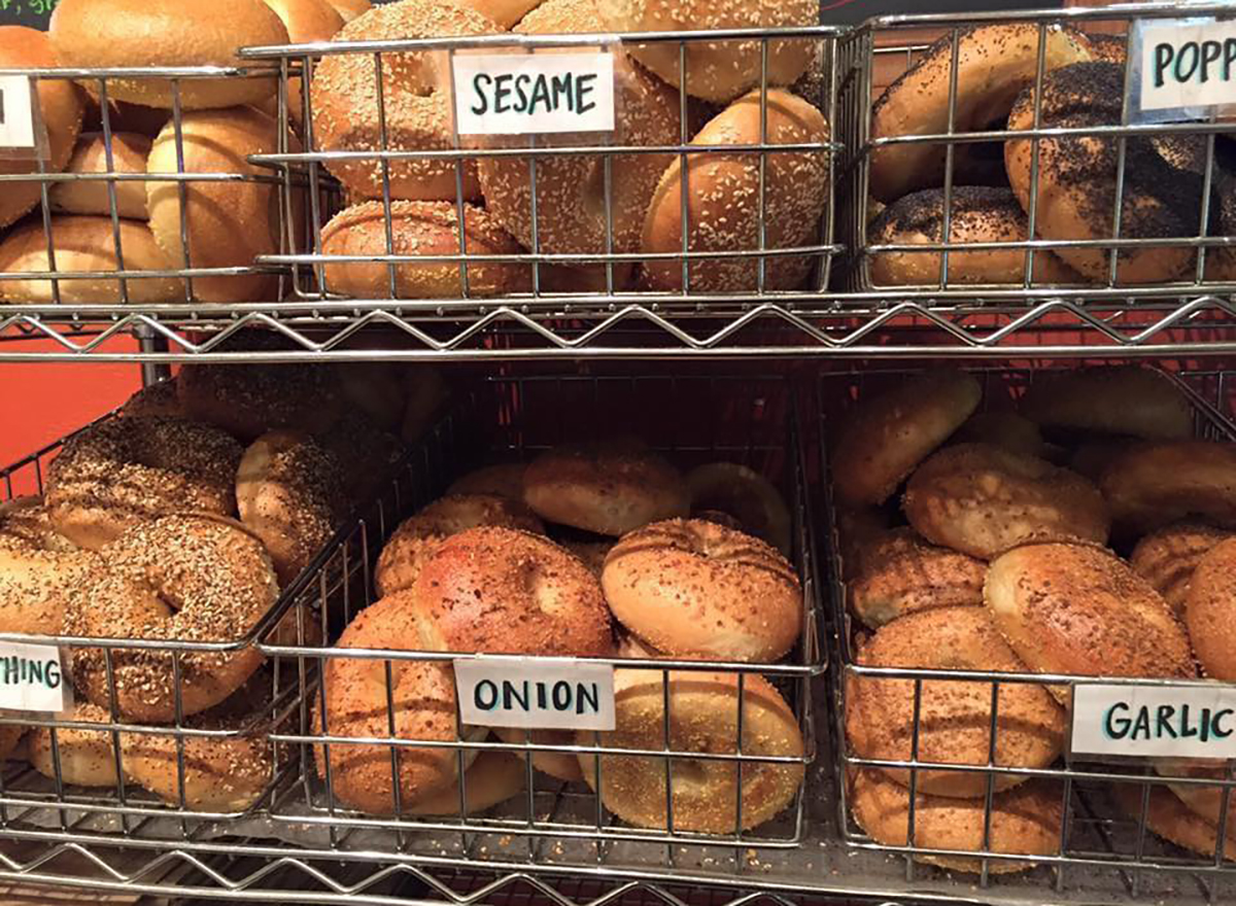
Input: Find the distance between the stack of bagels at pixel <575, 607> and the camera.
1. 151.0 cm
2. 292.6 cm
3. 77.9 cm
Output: 3. 77.9 cm
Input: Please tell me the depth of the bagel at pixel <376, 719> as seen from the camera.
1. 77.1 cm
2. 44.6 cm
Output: 1. 77.1 cm
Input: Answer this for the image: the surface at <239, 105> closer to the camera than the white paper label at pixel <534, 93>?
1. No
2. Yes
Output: 1. No
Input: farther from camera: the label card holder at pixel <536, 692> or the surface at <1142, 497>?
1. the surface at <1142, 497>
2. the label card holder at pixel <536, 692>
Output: 1. the surface at <1142, 497>
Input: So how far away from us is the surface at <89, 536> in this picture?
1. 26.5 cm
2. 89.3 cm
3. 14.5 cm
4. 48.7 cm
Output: 2. 89.3 cm
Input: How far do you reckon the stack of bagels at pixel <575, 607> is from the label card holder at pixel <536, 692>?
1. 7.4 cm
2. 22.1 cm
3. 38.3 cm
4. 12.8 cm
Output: 1. 7.4 cm
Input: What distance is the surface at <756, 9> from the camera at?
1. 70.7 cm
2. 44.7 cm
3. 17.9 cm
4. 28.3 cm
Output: 1. 70.7 cm
